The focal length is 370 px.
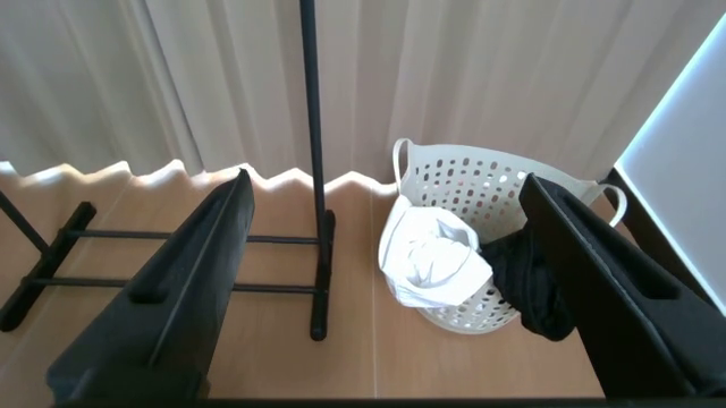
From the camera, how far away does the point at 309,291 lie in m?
0.973

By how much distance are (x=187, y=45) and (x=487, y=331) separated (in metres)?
1.068

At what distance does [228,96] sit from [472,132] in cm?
75.6

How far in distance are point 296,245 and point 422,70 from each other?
621mm

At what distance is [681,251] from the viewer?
1.008m

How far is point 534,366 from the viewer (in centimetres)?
87.8

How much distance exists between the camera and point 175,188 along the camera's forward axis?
1236 millimetres

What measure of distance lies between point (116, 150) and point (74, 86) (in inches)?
8.07

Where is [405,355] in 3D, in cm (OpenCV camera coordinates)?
(10.5, 35.9, 88.2)

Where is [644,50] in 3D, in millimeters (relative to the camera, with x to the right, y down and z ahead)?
(768, -426, 980)

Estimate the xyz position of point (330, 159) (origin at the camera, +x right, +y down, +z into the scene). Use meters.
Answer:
(-0.106, -0.160, 1.241)

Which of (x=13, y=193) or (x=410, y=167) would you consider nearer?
(x=410, y=167)

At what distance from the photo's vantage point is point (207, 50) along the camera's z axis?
0.977 meters

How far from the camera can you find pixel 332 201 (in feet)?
4.068

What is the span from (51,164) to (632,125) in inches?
75.52

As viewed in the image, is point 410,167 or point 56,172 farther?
point 56,172

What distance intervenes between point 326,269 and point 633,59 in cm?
102.7

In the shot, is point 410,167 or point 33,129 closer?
point 410,167

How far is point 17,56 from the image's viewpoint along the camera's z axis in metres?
0.965

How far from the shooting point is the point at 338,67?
1.024 metres

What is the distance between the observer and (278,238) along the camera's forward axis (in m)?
1.082
